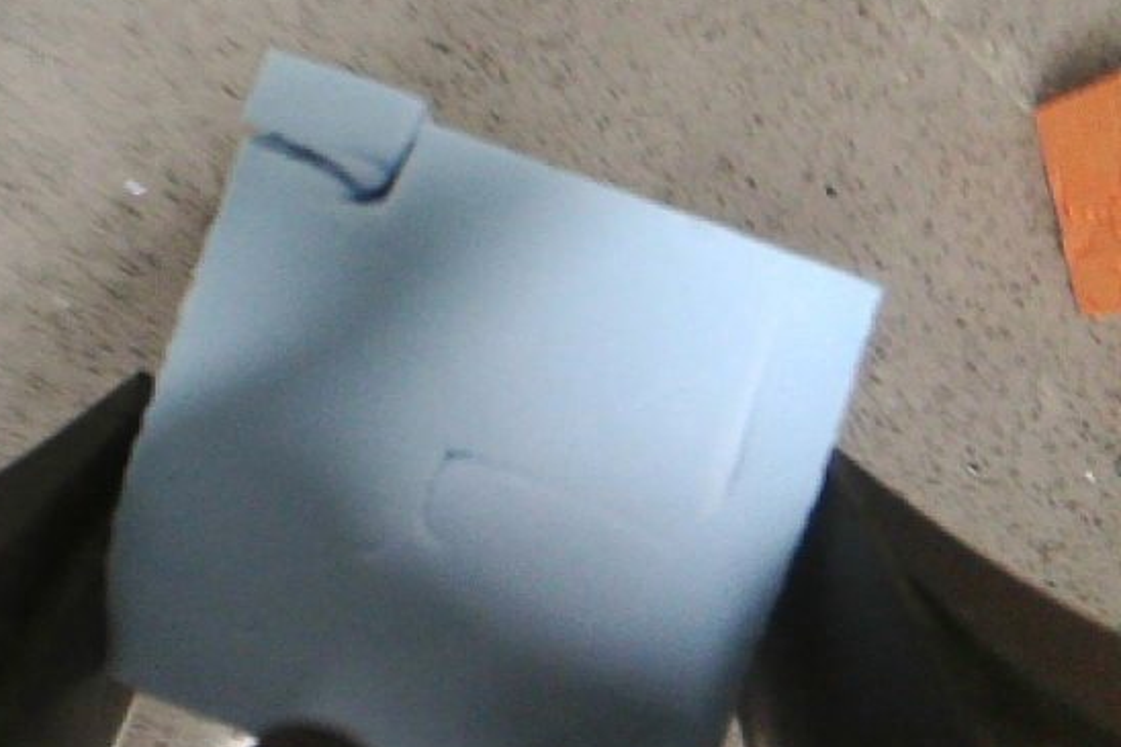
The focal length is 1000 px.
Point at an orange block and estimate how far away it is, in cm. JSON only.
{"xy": [1077, 121], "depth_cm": 27.9}
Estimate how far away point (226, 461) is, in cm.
9.1
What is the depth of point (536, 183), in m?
0.091
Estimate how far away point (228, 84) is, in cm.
28.0
